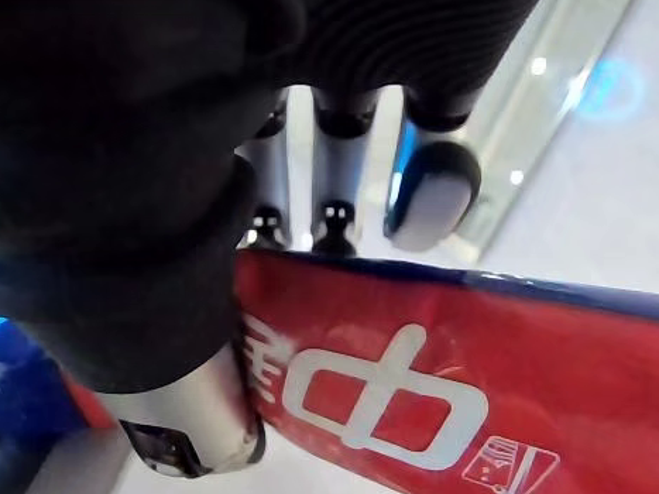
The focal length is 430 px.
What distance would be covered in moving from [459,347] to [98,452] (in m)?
0.14

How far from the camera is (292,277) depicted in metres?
0.10

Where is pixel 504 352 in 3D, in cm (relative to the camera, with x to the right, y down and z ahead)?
(3.3, 1.9, 7.7)

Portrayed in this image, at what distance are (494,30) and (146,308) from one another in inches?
2.79

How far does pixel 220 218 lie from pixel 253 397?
0.168ft

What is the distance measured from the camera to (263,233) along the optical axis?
132 millimetres

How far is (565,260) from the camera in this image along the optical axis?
497 millimetres

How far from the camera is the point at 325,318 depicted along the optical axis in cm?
9.4

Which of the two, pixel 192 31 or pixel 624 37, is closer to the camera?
pixel 192 31

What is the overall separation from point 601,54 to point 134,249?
20.52 inches

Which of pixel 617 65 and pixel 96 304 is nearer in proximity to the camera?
pixel 96 304

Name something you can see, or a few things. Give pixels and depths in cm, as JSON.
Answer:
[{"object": "toothpaste tube", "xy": [439, 411], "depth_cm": 8.2}]

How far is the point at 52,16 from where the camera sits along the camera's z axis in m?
0.04

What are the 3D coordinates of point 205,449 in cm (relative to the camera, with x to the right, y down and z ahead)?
(-2.8, 4.6, 9.5)

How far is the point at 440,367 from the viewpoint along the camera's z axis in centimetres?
8.2

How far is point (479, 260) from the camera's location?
1.898ft

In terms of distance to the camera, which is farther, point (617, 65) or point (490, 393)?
point (617, 65)

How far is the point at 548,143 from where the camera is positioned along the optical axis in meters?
0.49
